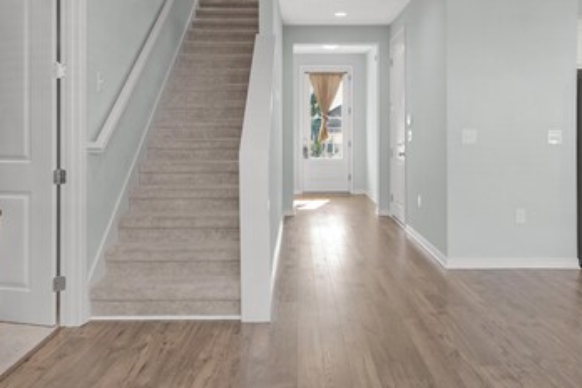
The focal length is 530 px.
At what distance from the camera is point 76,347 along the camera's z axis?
2.94 metres

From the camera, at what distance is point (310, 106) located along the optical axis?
32.0 feet

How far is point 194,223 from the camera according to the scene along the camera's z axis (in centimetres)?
365

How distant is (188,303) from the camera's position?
11.0ft

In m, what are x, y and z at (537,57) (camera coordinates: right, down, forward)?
(2.07, -1.15, 4.31)

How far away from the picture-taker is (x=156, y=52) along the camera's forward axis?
4.28m

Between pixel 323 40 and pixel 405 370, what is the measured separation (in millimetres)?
5239

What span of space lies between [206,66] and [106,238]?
2049 mm

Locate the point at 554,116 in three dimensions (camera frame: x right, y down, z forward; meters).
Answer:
(2.21, -0.66, 4.36)

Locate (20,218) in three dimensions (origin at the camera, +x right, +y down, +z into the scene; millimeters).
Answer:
(-1520, 124, 3099)

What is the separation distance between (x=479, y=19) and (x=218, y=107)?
7.61ft

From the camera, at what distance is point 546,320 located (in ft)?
10.7

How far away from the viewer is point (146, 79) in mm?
4096

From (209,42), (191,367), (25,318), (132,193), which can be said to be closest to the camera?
(191,367)

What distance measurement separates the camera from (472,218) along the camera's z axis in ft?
14.6

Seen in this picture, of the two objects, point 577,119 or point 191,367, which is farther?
point 577,119

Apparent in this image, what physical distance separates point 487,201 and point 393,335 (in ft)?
6.26

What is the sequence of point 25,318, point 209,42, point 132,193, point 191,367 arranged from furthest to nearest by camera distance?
point 209,42
point 132,193
point 25,318
point 191,367

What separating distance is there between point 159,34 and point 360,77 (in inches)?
224

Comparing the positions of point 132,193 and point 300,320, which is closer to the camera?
point 300,320

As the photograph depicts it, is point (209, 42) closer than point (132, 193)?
No

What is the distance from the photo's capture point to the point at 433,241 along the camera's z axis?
4.92 metres

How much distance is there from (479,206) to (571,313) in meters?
1.26
